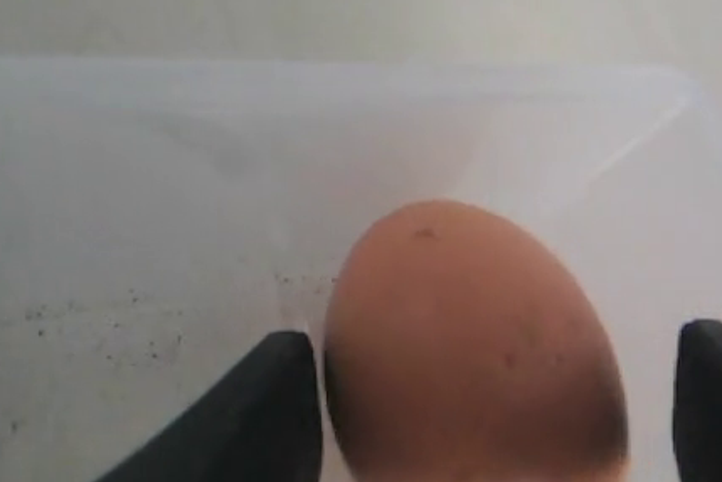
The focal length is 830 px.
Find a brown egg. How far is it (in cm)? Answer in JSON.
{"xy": [477, 398], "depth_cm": 10.6}
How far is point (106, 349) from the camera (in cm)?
12.5
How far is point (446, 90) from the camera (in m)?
0.189
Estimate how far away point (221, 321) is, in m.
0.136
